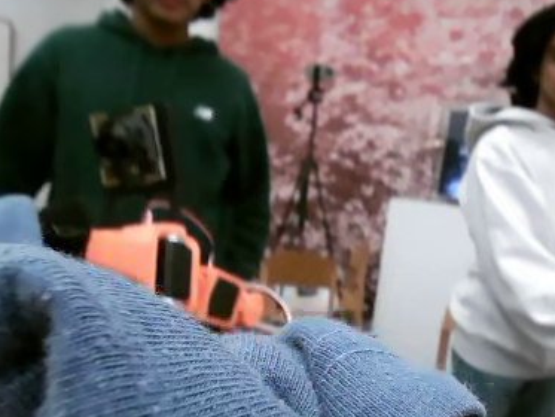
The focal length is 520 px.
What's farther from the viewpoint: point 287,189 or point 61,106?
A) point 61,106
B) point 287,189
B) point 287,189

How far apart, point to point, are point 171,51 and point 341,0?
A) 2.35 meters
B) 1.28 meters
A) 2.35 meters

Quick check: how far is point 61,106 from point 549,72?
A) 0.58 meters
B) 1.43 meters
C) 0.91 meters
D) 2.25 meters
C) 0.91 meters

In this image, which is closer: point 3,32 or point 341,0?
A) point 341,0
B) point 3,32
A) point 341,0

